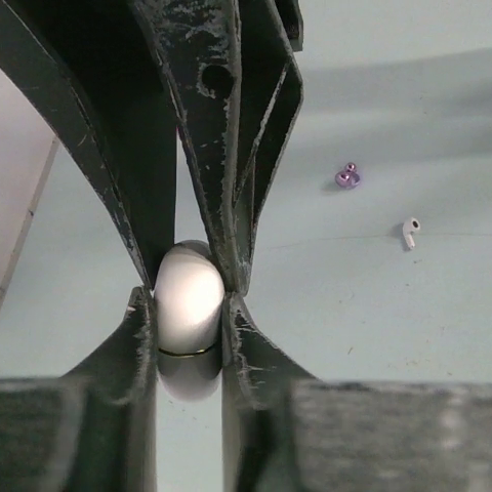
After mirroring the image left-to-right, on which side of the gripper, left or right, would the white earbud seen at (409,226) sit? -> left
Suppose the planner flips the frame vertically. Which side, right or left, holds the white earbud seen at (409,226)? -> right
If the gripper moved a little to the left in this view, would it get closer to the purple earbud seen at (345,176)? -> no
